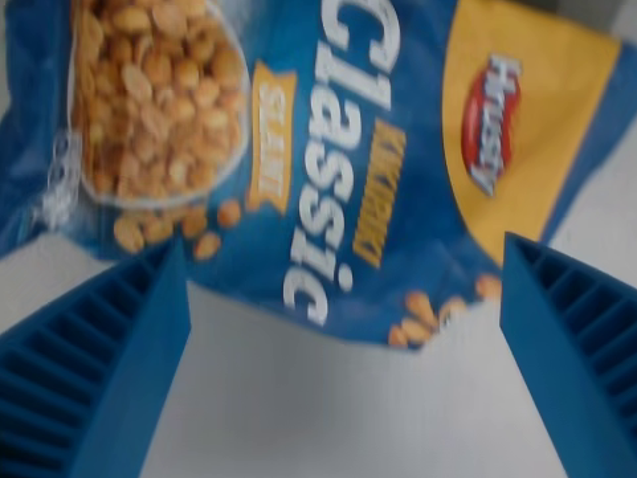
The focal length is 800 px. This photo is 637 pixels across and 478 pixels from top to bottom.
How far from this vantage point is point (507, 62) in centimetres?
27.0

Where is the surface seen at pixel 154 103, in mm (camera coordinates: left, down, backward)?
(60, -50, -298)

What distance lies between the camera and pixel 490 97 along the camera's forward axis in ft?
0.90

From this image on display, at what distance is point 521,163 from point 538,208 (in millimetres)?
17

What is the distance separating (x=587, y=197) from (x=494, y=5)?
0.09m

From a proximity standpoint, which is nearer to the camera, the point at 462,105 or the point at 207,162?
the point at 462,105

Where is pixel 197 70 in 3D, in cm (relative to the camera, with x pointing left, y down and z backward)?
(4.3, -6.0, -29.1)

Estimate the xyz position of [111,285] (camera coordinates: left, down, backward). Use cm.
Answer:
(3.3, 0.7, -13.0)

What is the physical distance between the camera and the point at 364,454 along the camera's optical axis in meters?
0.37

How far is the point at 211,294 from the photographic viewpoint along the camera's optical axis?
0.34 m

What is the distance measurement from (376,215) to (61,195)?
112 mm

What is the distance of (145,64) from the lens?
29.3 centimetres

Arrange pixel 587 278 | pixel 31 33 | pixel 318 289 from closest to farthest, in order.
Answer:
pixel 587 278, pixel 31 33, pixel 318 289

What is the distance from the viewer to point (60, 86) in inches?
10.51

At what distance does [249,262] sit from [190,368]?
6.4cm

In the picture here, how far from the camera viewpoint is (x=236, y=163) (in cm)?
30.5

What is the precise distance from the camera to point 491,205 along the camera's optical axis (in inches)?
11.16

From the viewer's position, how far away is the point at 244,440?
36.5 cm

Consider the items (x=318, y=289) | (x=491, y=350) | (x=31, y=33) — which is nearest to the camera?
(x=31, y=33)

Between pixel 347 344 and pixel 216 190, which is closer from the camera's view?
pixel 216 190

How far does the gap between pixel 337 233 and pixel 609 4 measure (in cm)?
13.0

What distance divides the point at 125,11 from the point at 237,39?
4.1 cm

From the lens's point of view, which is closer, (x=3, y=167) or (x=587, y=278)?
(x=587, y=278)
